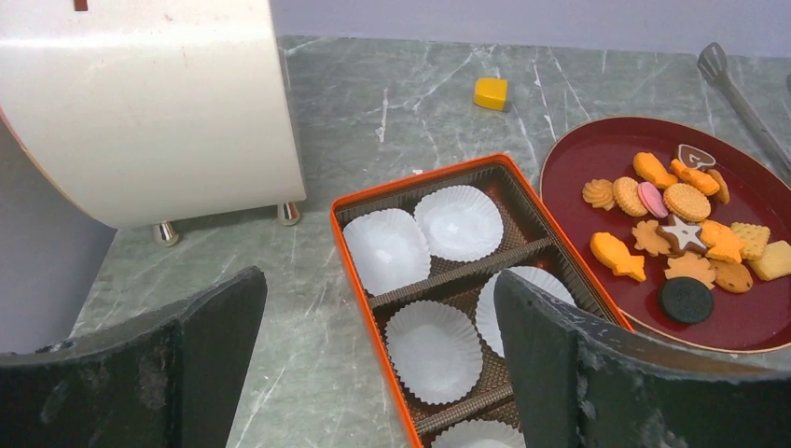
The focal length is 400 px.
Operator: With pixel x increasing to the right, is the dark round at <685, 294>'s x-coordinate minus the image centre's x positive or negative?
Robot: positive
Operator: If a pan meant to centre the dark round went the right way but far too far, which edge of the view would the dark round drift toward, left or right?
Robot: left
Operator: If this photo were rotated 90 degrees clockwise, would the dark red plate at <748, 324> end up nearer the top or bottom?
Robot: bottom
